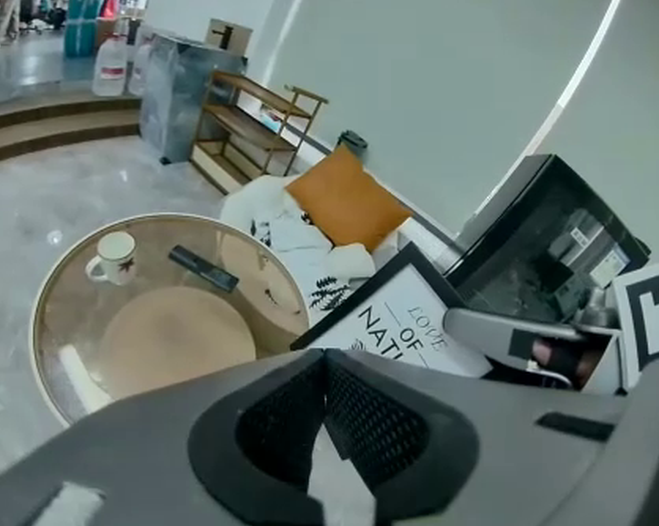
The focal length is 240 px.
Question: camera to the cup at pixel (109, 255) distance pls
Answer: Roughly 33.3 centimeters.

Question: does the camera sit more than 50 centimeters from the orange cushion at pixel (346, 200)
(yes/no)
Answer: Yes.

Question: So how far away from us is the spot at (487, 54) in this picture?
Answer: The spot at (487, 54) sits about 82.2 centimeters away.

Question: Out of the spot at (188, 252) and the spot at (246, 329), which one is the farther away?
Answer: The spot at (246, 329) is further away.

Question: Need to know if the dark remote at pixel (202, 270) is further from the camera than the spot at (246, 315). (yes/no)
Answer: No.

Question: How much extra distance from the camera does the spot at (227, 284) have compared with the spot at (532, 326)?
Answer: It's 39.0 centimeters farther away.

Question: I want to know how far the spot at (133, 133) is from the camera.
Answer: The spot at (133, 133) sits about 135.2 centimeters away.

